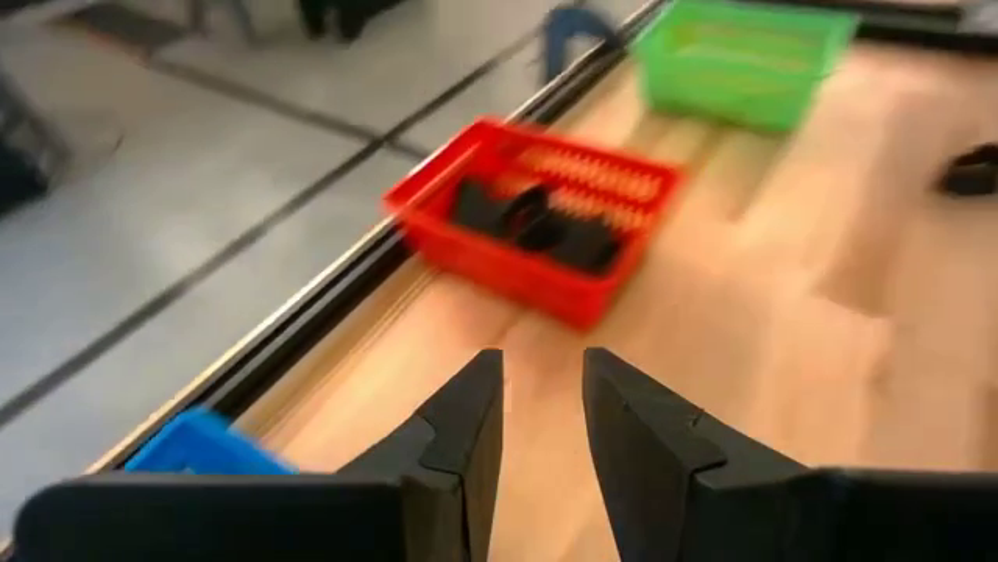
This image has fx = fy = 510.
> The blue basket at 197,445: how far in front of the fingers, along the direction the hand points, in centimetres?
8.2 cm
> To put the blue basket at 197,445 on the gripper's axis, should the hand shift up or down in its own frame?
Down
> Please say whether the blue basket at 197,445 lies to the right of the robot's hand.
No
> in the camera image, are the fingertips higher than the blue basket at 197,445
Yes
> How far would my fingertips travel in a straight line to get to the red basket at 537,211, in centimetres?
22.3 cm
